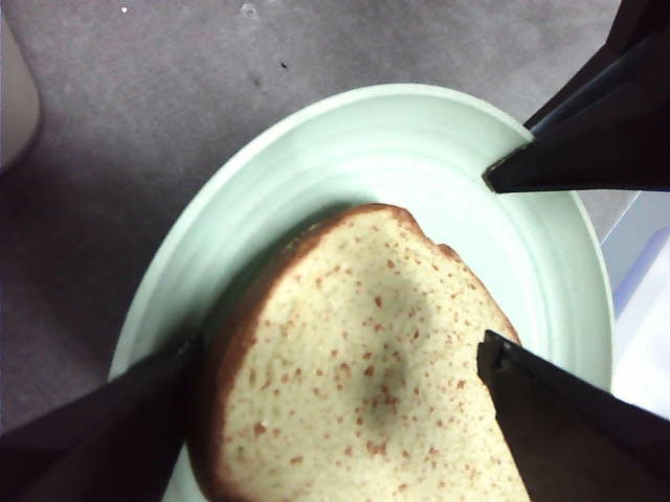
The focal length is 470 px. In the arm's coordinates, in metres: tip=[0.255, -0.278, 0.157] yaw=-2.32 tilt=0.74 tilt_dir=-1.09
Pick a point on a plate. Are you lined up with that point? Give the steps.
Plate: pixel (412, 146)
Going straight down, the gripper lands at: (342, 347)
Gap right in the image ≈ 0.026 m
Gap up in the image ≈ 0.069 m
Image right, in the arm's axes = (cos(yaw), sin(yaw)) = (cos(-2.32), sin(-2.32)) = (-0.681, -0.732)
Image up, in the arm's axes = (-sin(yaw), cos(yaw)) = (0.732, -0.681)
Move = gap right · image right + gap up · image up = 0.026 · (-0.681, -0.732) + 0.069 · (0.732, -0.681) = (0.033, -0.066) m
Target = tip + move = (0.255, -0.278) + (0.033, -0.066) = (0.288, -0.344) m
Length of the move = √(0.033² + (-0.066)²) = 0.074 m
Lined up (within 0.02 m)? 0.074 ≥ 0.02, so no
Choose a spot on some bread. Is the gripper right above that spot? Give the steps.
Bread: pixel (342, 392)
Going straight down, the gripper lands at: (342, 347)
Gap right in the image ≈ 0.000 m
Gap up in the image ≈ -0.012 m
Image right, in the arm's axes = (cos(yaw), sin(yaw)) = (cos(-2.32), sin(-2.32)) = (-0.681, -0.732)
Image up, in the arm's axes = (-sin(yaw), cos(yaw)) = (0.732, -0.681)
Move = gap right · image right + gap up · image up = 0.000 · (-0.681, -0.732) + (-0.012) · (0.732, -0.681) = (-0.009, 0.008) m
Target = tip + move = (0.255, -0.278) + (-0.009, 0.008) = (0.246, -0.270) m
Length of the move = √((-0.009)² + 0.008²) = 0.012 m
Lined up (within 0.02 m)? 0.012 < 0.02, so yes
